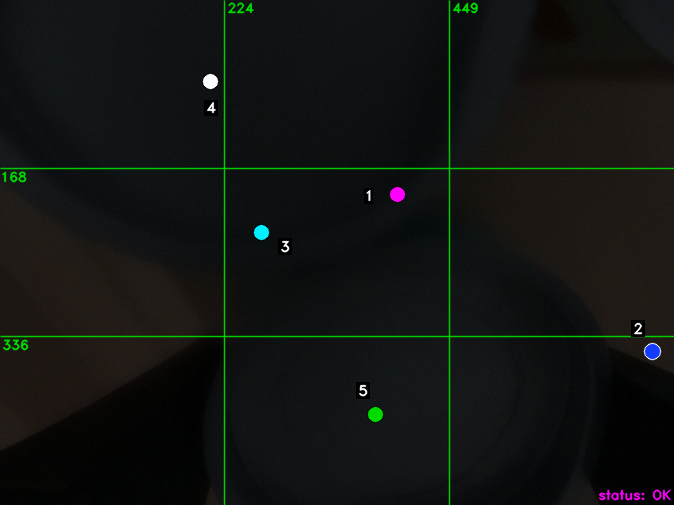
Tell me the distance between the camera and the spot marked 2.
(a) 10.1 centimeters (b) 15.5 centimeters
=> b
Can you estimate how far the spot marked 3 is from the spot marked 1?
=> 1.7 centimeters.
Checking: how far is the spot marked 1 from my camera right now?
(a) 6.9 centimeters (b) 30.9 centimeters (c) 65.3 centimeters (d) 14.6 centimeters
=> a
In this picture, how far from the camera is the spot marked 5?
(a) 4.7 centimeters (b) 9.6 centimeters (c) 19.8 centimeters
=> b
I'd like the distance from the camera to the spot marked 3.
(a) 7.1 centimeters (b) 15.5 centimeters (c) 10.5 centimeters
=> a
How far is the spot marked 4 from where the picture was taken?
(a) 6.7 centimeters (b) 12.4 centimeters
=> a
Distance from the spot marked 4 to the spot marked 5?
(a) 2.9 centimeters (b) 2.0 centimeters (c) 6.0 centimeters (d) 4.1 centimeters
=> c
